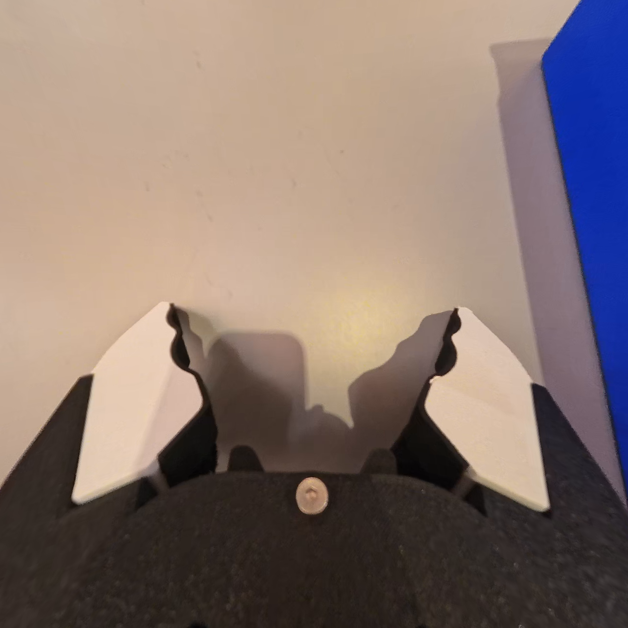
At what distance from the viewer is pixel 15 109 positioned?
14.6cm

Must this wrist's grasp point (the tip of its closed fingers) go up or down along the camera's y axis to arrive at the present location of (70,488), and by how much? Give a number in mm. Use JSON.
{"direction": "down", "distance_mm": 44}

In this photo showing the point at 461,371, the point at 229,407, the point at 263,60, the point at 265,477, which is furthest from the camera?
the point at 263,60

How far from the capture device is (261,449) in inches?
5.00

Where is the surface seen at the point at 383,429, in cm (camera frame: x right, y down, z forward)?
(3.4, 5.7, 12.8)

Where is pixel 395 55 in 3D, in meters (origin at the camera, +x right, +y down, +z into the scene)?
(0.047, -0.149, 0.152)

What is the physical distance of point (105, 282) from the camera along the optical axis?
13.6 centimetres

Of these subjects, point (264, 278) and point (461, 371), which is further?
point (264, 278)

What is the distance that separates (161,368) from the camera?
0.265 ft

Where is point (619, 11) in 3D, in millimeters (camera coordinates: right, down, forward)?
(127, -126, 109)

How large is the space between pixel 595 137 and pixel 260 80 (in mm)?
171

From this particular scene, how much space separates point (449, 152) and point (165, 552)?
19.1 cm

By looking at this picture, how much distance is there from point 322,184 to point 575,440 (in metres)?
0.141

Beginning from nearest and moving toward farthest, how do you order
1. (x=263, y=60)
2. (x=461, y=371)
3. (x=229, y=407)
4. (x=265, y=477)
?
1. (x=265, y=477)
2. (x=461, y=371)
3. (x=229, y=407)
4. (x=263, y=60)

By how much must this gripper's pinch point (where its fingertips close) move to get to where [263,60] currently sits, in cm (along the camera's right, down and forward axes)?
(-2.9, -13.6, 0.7)

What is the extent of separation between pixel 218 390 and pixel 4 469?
10.6 centimetres

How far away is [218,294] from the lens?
0.136m

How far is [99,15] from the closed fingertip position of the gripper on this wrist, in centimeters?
20.5

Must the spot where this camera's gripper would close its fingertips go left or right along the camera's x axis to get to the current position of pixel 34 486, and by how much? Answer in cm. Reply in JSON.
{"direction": "left", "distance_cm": 5.6}

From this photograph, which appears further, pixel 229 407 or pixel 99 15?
pixel 99 15

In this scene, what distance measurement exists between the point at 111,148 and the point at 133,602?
189mm

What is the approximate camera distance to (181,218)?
0.459 ft

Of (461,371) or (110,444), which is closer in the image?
(110,444)

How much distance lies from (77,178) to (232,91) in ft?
0.319

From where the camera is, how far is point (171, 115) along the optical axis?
0.480ft

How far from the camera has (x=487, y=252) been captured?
0.139m

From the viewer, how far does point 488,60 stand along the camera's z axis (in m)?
0.151
